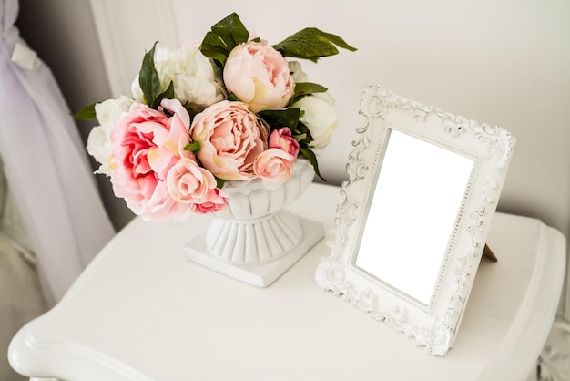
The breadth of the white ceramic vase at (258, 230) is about 12 cm.
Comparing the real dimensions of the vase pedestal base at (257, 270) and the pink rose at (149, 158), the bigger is the vase pedestal base.
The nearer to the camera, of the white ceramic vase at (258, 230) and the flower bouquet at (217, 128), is the flower bouquet.
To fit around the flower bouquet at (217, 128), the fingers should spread 30 cm.
